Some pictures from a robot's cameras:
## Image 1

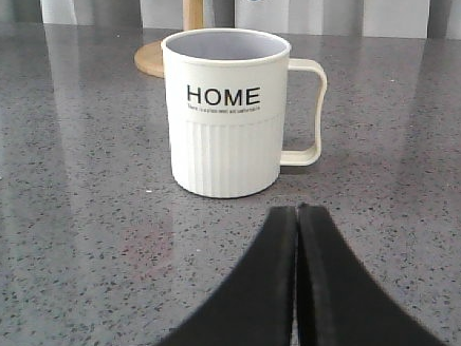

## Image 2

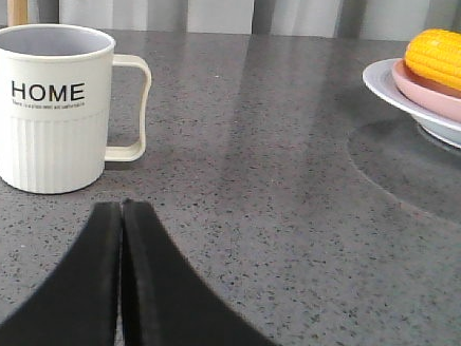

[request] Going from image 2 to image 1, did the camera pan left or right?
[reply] left
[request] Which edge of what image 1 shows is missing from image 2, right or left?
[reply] left
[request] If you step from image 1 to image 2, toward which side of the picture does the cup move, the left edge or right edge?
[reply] left edge
